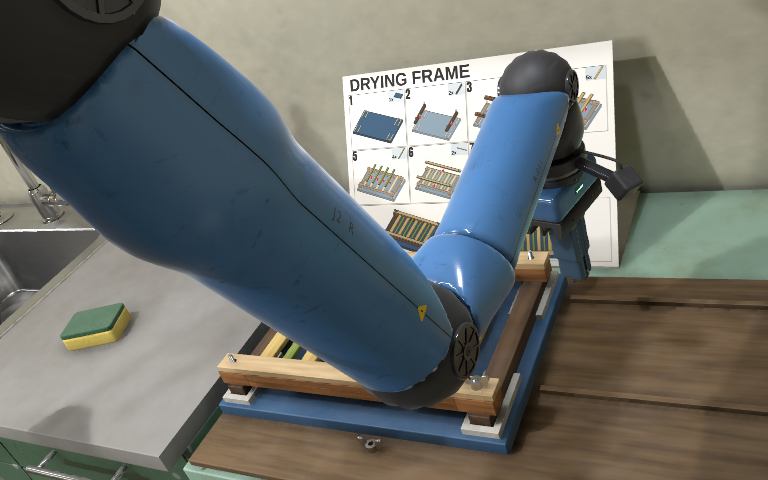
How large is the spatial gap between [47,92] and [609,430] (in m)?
0.67

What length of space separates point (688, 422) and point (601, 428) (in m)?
0.09

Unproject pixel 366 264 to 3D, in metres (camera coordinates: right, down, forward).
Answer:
(-0.010, 0.014, 0.421)

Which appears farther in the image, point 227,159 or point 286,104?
point 286,104

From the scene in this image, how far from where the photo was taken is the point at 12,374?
1.19 metres

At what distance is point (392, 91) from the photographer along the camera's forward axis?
1130 mm

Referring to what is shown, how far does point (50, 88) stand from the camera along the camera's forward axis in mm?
270

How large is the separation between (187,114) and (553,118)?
1.479ft

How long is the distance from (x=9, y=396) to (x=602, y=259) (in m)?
0.91

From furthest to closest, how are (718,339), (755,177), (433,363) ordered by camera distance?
(755,177)
(718,339)
(433,363)

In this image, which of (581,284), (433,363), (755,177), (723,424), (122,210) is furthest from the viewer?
(755,177)

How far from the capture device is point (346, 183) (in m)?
1.37

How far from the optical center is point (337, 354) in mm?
457

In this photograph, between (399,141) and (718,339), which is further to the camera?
(399,141)

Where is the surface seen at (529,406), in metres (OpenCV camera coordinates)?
(0.165, 0.189, 0.832)

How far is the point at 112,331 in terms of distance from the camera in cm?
116.2

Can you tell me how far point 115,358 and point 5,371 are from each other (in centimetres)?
21.7

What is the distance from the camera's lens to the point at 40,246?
169.6 centimetres

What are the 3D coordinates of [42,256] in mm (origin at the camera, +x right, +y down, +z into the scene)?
(-797, 39, 1716)

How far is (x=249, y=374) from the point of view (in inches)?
36.79

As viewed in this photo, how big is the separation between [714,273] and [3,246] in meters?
1.57

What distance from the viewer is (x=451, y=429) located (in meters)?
0.81
